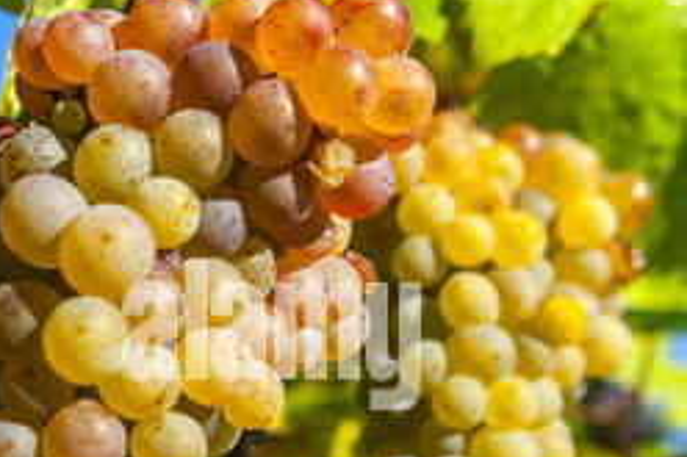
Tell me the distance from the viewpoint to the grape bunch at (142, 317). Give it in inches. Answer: approx. 11.3 inches
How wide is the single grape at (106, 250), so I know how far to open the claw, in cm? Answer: approx. 1.6 centimeters
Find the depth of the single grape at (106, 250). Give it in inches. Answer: approx. 11.1 inches
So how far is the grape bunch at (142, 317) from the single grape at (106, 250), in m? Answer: approx. 0.013 meters
